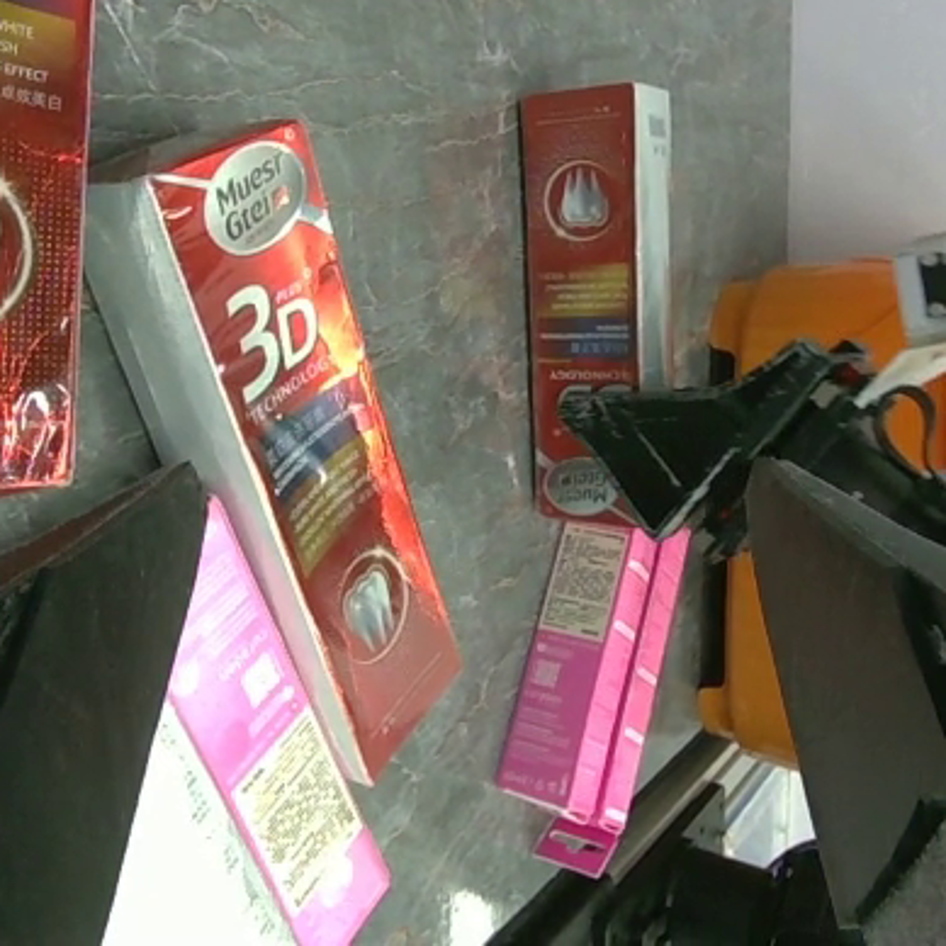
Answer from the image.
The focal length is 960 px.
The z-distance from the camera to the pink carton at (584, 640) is 0.45 m.
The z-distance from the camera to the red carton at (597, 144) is 0.41 m.
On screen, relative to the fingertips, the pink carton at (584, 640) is lower.
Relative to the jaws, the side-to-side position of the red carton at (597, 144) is 0.05 m right.
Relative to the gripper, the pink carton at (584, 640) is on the right.
